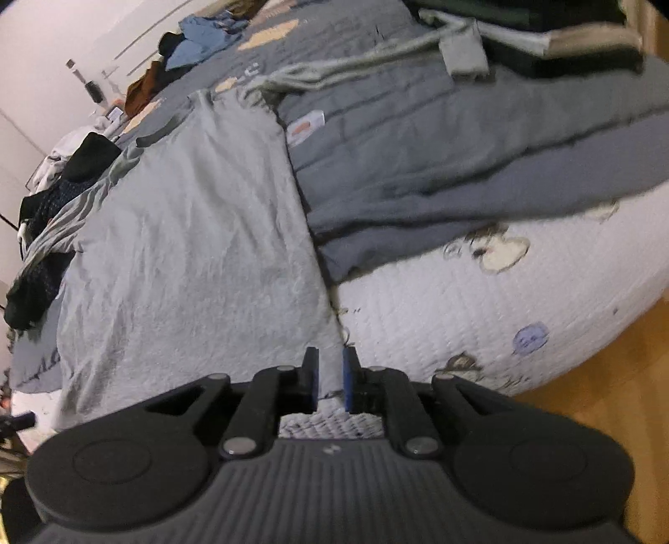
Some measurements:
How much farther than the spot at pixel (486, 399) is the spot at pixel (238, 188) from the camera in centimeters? 25.0 cm
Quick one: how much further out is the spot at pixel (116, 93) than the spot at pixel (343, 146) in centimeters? 119.7 cm
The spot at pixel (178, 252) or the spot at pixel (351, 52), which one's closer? the spot at pixel (178, 252)
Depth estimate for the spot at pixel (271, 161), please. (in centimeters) 32.7 cm
